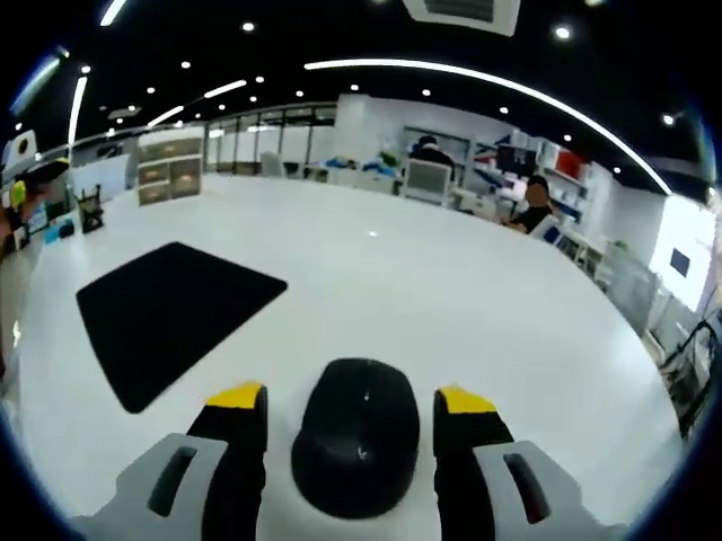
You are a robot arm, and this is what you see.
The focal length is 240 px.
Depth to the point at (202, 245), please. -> Somewhere near 31.3 centimeters.
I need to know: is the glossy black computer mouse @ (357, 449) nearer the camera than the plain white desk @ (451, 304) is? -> yes
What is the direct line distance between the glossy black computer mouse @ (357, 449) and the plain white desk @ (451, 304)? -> 21.0 centimeters or so.
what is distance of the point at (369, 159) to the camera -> Roughly 474.8 centimeters from the viewpoint.
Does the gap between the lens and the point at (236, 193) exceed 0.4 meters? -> yes
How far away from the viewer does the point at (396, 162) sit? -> It's 290.4 centimeters away.
